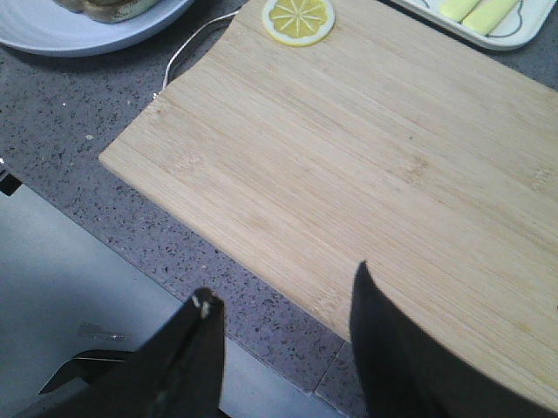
Depth estimate for the surface at (475,64), please. In inches, please. Format: JSON
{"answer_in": 13.1}
If I'm looking through this camera, how far away is the surface at (28,306) in inches? Format: JSON
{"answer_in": 45.5}
Please tell me whether the surface at (53,302) or the surface at (327,183) is farther from the camera. Format: JSON
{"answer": "surface at (53,302)"}
the depth at the surface at (555,78) in inches? Format: JSON
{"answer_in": 13.7}
